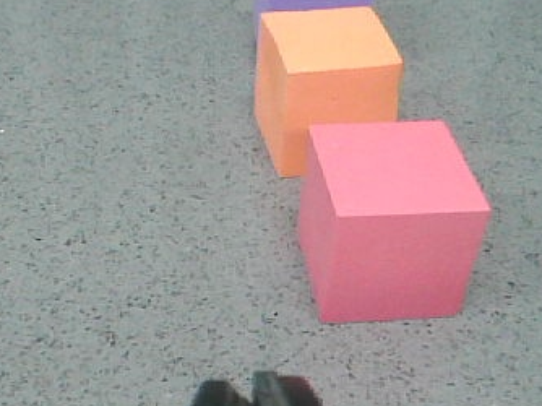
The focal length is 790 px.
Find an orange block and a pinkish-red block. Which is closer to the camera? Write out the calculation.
Orange block: at (330, 65), depth ≈ 37.2 cm
Pinkish-red block: at (395, 208), depth ≈ 29.9 cm
Comparison: 29.9 < 37.2
Closer: pinkish-red block
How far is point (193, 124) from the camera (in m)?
0.441
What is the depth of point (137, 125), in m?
0.437
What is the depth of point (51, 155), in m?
0.414
